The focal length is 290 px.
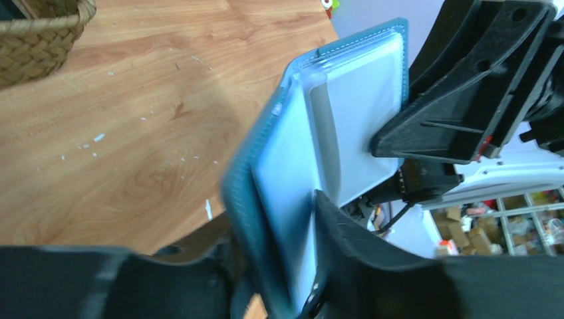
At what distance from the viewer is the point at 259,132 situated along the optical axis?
0.325 ft

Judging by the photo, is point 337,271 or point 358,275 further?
point 337,271

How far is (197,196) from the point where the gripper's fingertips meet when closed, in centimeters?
12.8

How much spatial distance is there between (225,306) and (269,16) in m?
0.442

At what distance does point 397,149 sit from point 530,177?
0.380 meters

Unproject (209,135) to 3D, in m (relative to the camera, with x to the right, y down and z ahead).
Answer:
(-0.076, -0.026, 0.279)

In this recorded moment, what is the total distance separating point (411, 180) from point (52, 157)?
42.0cm

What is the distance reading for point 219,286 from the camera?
2.71 inches

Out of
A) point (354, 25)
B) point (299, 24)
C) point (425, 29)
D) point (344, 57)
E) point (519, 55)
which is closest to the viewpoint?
point (344, 57)

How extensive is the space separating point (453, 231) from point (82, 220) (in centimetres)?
452.9

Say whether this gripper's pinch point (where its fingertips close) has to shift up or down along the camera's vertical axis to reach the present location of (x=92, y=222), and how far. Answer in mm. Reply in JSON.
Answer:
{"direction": "down", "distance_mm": 21}

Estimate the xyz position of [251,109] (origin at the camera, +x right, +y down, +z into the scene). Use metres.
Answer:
(-0.042, -0.062, 0.340)

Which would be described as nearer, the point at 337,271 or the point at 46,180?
the point at 337,271

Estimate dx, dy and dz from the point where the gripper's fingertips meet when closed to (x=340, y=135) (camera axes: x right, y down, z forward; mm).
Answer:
(29, -32, 1)

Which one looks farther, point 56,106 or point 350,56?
point 56,106

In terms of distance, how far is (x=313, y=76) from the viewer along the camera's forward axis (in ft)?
0.422

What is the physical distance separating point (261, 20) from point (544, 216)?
5473 mm

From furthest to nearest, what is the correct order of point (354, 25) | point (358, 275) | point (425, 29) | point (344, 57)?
point (354, 25) > point (425, 29) > point (344, 57) > point (358, 275)

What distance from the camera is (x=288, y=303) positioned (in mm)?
106

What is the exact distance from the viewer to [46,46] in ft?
0.497

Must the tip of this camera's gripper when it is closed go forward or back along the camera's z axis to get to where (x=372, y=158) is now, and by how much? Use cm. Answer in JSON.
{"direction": "forward", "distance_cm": 2.6}

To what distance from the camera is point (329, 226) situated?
9.9cm

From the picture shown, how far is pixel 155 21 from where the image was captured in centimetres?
26.6

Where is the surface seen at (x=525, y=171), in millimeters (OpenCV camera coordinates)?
(346, 13, 414)

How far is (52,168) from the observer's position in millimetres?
175

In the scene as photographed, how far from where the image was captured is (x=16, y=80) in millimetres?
165
